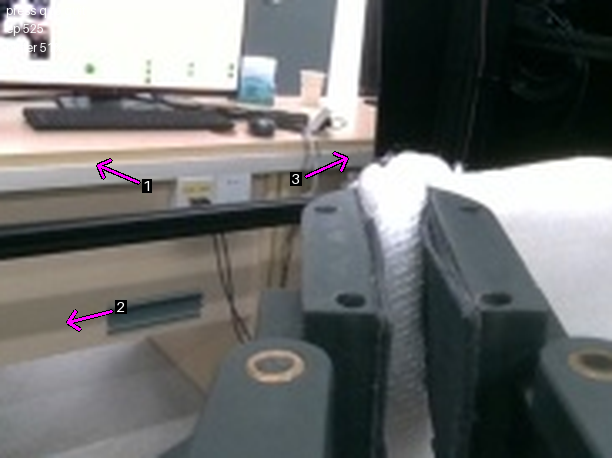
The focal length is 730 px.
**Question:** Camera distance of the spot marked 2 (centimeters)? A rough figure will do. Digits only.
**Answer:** 142

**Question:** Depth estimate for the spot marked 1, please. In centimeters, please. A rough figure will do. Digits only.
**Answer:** 130

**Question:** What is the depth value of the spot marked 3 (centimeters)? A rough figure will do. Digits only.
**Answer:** 164

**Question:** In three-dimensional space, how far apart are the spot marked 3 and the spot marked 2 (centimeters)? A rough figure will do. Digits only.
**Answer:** 69

